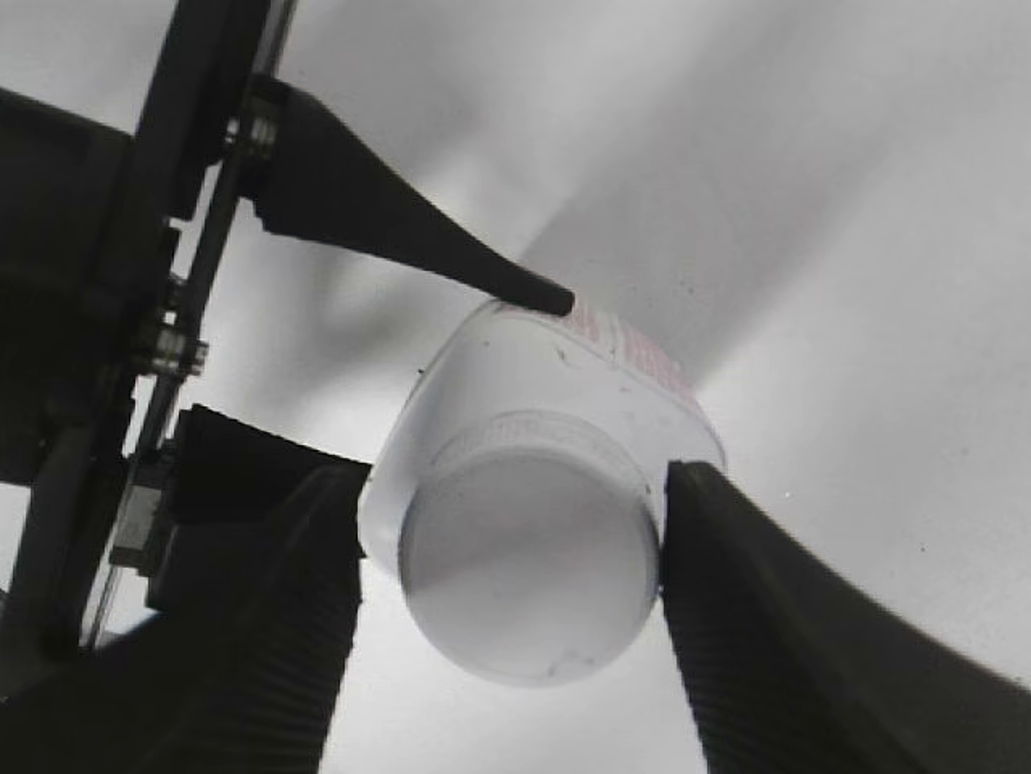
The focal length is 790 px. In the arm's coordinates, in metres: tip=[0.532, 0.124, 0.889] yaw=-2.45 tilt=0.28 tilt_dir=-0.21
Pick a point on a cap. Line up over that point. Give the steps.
Cap: pixel (529, 570)
Where the gripper would land: (511, 524)
Error right in the image ~ 0.004 m
Error up in the image ~ -0.003 m
Image right, in the arm's axes = (cos(yaw), sin(yaw)) = (cos(-2.45), sin(-2.45)) = (-0.770, -0.638)
Image up, in the arm's axes = (-sin(yaw), cos(yaw)) = (0.638, -0.770)
Move = error right * image right + error up * image up = 0.004 * (-0.770, -0.638) + (-0.003) * (0.638, -0.770) = (-0.005, 0.000) m
Goal = tip + move = (0.532, 0.124) + (-0.005, 0.000) = (0.527, 0.124) m
Distance to move = sqrt((-0.005)**2 + 0.000**2) = 0.005 m
Lined up before the move (within 0.02 m)? 0.005 < 0.02, so yes
